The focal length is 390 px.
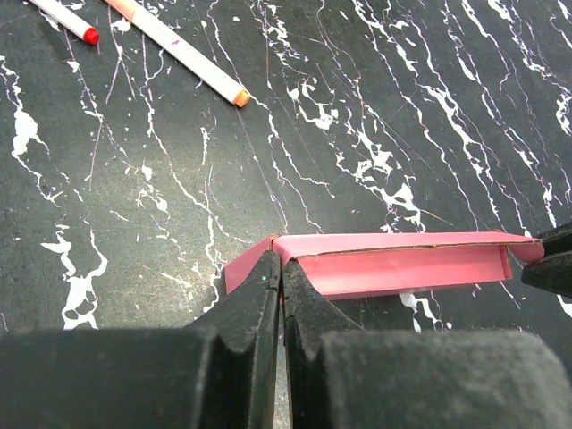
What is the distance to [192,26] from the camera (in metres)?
0.277

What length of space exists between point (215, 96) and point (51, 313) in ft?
0.536

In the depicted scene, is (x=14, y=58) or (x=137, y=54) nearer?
(x=14, y=58)

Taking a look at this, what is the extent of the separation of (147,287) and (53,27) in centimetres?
17.4

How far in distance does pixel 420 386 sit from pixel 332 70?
1.013ft

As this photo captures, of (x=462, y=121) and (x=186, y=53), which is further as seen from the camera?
(x=462, y=121)

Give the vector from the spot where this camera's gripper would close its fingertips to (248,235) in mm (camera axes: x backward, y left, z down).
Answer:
(-88, 20, -6)

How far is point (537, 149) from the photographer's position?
36.8 cm

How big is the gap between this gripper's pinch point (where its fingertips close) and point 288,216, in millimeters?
103

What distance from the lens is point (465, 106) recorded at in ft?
1.155

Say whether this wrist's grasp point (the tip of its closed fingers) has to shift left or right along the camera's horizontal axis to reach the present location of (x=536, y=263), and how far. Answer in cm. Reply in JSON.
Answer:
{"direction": "right", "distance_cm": 12.6}

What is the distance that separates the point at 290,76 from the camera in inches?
11.51

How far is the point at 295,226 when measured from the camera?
0.821 ft

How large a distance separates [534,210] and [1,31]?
41.5 cm

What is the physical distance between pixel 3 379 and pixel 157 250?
0.625 ft

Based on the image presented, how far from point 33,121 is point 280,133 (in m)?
0.149

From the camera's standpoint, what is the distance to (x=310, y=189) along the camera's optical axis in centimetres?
26.4

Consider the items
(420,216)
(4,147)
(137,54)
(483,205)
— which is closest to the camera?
(4,147)

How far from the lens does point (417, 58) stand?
0.352m

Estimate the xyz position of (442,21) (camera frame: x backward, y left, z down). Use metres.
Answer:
(-0.386, -0.158, -0.194)

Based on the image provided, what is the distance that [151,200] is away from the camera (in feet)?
0.734

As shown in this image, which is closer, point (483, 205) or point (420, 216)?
point (420, 216)

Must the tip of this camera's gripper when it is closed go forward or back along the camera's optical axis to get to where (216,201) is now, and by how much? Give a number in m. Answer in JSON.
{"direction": "forward", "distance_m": 0.088}

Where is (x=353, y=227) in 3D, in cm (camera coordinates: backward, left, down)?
(-26.5, -4.6, 0.9)

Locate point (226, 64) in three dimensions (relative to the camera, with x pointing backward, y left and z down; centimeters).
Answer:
(-27.6, 4.2, -10.7)

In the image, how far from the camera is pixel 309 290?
4.16 inches

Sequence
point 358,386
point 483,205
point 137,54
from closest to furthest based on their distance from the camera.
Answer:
point 358,386, point 137,54, point 483,205
